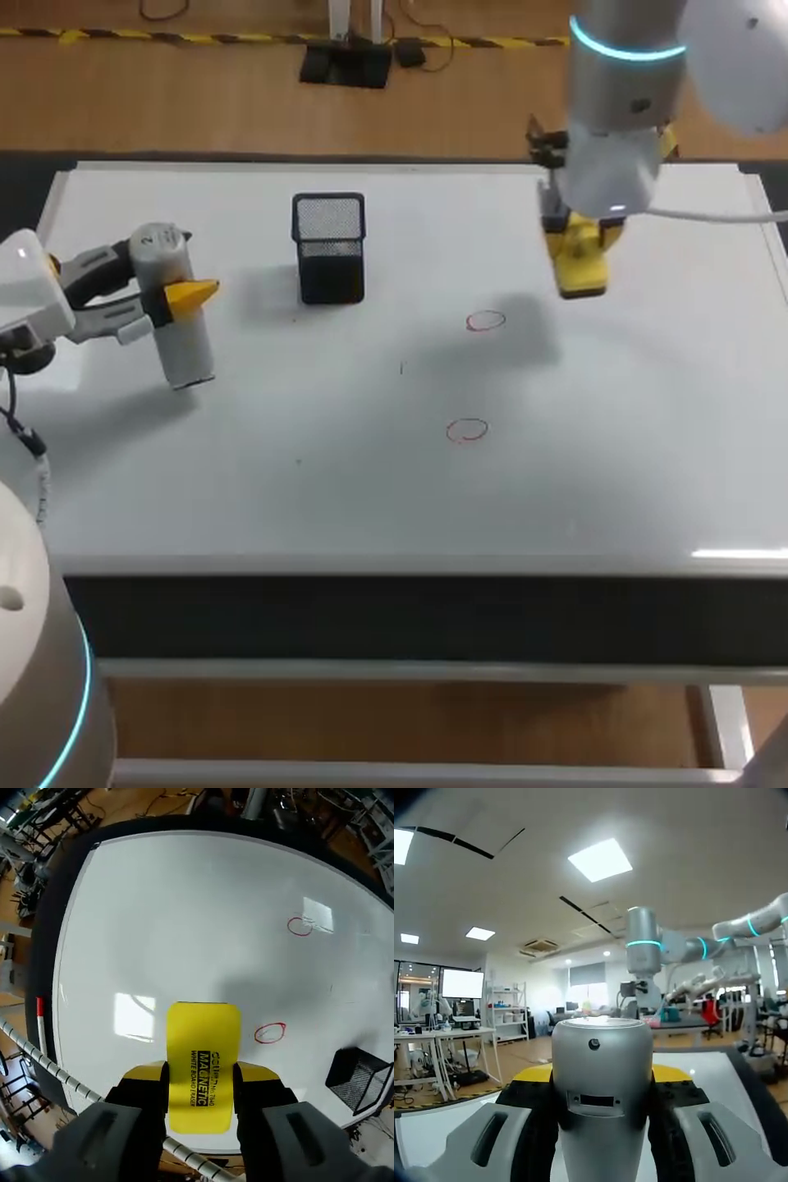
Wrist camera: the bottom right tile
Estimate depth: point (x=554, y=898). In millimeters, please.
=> 2465mm
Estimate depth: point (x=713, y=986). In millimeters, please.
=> 1303mm
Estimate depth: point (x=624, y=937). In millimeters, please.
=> 4220mm
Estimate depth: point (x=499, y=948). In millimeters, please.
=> 4279mm
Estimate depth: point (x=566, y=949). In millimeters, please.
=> 4931mm
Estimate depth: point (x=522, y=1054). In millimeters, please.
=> 3268mm
